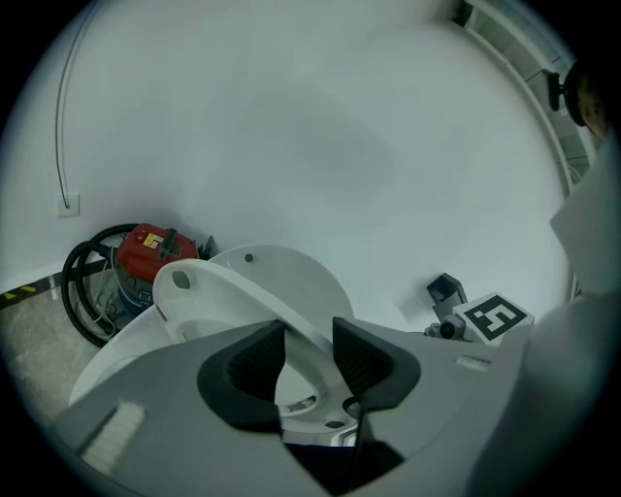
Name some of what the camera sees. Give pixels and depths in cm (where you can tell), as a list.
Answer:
- lid [301, 281]: 25.0 cm
- ring [218, 286]

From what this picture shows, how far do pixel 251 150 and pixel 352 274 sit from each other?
65.9 cm

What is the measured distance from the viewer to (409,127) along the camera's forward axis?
1.279 ft

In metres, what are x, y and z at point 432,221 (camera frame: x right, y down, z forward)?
(0.449, -0.099, 0.448)

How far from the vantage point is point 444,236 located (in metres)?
0.446

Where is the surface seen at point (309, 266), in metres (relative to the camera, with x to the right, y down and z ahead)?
(-0.003, 0.031, 0.249)

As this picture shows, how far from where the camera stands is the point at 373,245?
51.2 centimetres

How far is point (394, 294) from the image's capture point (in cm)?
53.2

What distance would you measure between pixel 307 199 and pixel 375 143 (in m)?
0.327

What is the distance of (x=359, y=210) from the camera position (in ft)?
1.633

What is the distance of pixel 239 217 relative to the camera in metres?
0.600

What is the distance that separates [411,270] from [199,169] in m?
1.006

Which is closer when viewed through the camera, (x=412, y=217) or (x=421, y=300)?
(x=412, y=217)

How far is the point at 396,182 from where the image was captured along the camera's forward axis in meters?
0.450

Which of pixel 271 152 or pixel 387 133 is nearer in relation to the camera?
pixel 387 133

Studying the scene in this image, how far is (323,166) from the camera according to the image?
1.610 ft

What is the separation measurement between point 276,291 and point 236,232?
48.0cm
